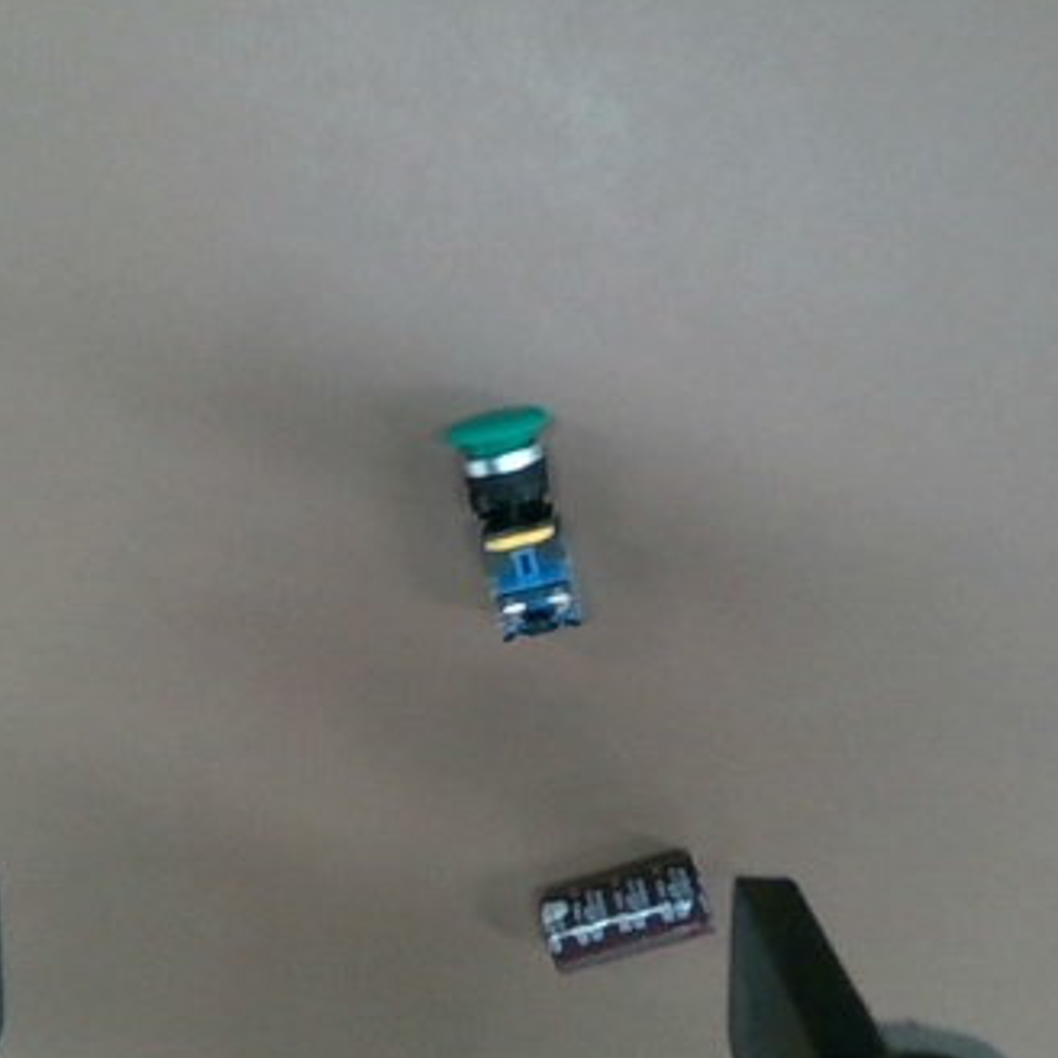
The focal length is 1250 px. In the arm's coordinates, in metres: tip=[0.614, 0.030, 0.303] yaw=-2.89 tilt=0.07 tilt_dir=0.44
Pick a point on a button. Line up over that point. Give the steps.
Button: pixel (517, 520)
Spot straight below the gripper: (476, 518)
Gap right in the image ~ 0.014 m
Gap up in the image ~ -0.001 m
Image right, in the arm's axes = (cos(yaw), sin(yaw)) = (cos(-2.89), sin(-2.89)) = (-0.969, -0.249)
Image up, in the arm's axes = (-sin(yaw), cos(yaw)) = (0.249, -0.969)
Move = gap right * image right + gap up * image up = 0.014 * (-0.969, -0.249) + (-0.001) * (0.249, -0.969) = (-0.014, -0.003) m
Target = tip + move = (0.614, 0.030) + (-0.014, -0.003) = (0.600, 0.027) m
Distance to move = sqrt((-0.014)**2 + (-0.003)**2) = 0.014 m
Lined up before the move (within 0.02 m)? 0.014 < 0.02, so yes
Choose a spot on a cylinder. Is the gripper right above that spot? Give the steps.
Cylinder: pixel (624, 914)
Spot straight below the gripper: (476, 518)
Gap right in the image ~ 0.055 m
Gap up in the image ~ -0.153 m
Image right, in the arm's axes = (cos(yaw), sin(yaw)) = (cos(-2.89), sin(-2.89)) = (-0.969, -0.249)
Image up, in the arm's axes = (-sin(yaw), cos(yaw)) = (0.249, -0.969)
Move = gap right * image right + gap up * image up = 0.055 * (-0.969, -0.249) + (-0.153) * (0.249, -0.969) = (-0.091, 0.135) m
Target = tip + move = (0.614, 0.030) + (-0.091, 0.135) = (0.523, 0.165) m
Distance to move = sqrt((-0.091)**2 + 0.135**2) = 0.163 m
Lined up (within 0.02 m)? 0.163 >= 0.02, so no
